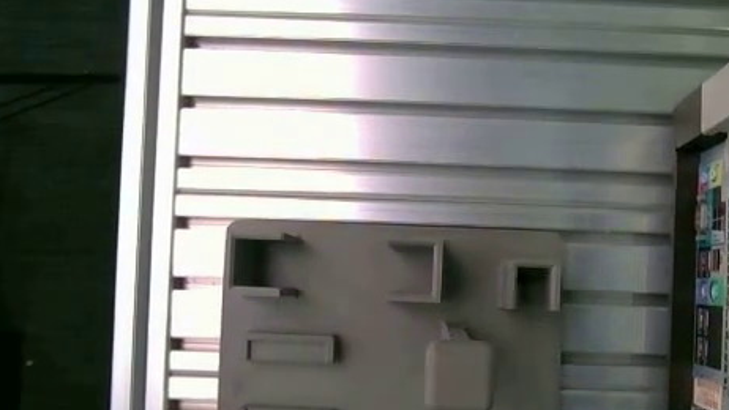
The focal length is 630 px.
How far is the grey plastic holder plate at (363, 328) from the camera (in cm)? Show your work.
True size: about 21.6 cm
Opposite edges: (220, 381), (558, 394)
Size in the image = sqrt((558 - 220)^2 + (394 - 381)^2) = 338 px
Depth = focal length * true size / size in the image = 630 * 21.6 / 338 = 40.3 cm
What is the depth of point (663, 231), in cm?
41.1
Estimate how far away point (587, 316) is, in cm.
40.9
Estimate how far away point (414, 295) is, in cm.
36.5
